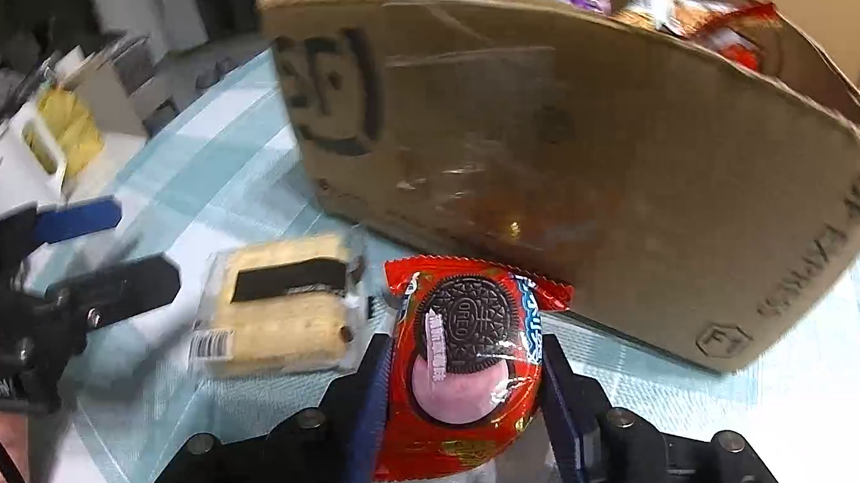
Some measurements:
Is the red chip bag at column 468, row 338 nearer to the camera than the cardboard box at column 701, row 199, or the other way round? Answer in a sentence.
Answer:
The cardboard box is nearer.
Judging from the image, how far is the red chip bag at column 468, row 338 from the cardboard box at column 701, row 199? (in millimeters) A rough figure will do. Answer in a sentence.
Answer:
The distance is about 67mm.
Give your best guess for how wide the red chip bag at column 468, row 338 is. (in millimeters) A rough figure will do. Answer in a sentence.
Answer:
My estimate is 41mm.
